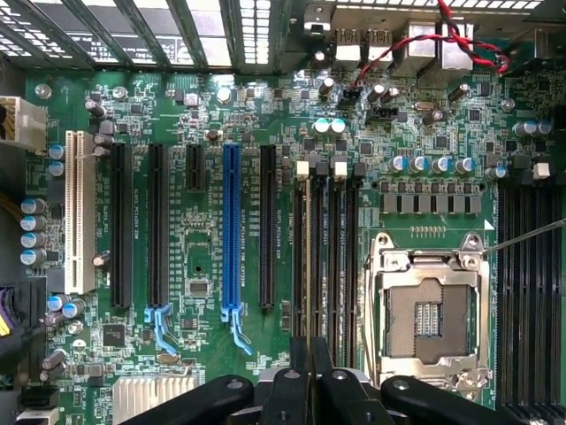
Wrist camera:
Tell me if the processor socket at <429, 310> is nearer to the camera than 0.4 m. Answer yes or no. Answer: Yes
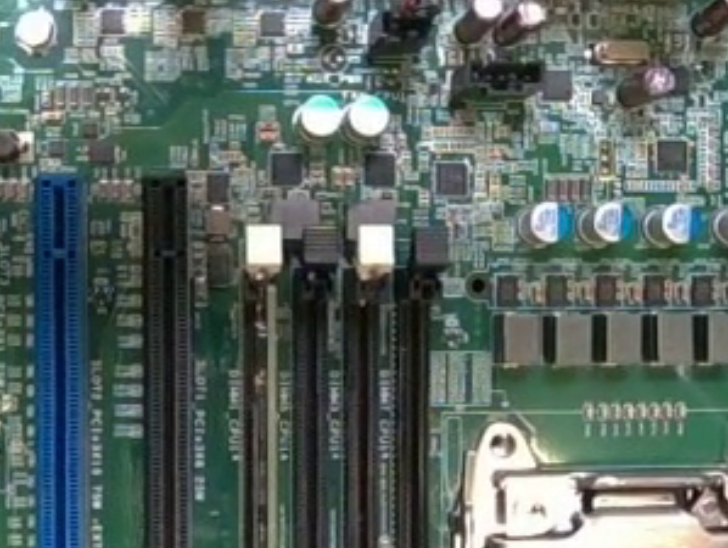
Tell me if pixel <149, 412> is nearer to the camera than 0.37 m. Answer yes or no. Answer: Yes
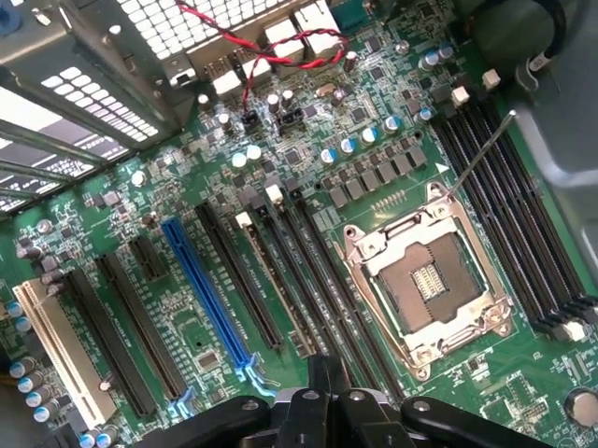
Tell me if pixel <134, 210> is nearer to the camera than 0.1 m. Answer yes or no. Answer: No
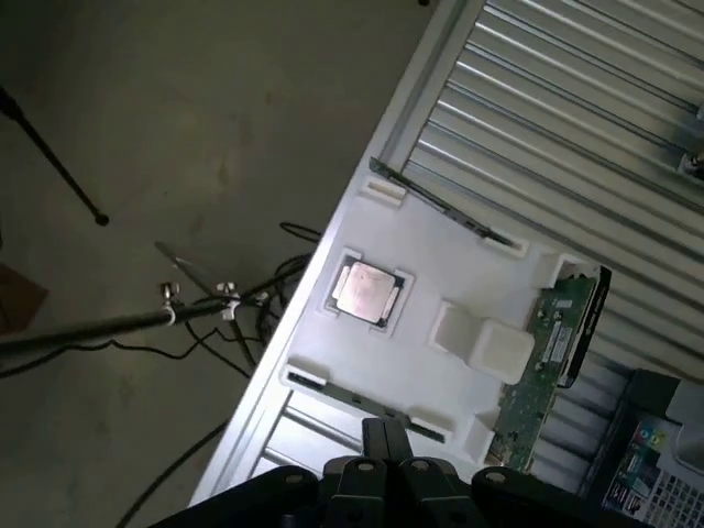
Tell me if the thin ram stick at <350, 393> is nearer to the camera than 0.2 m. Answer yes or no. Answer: No
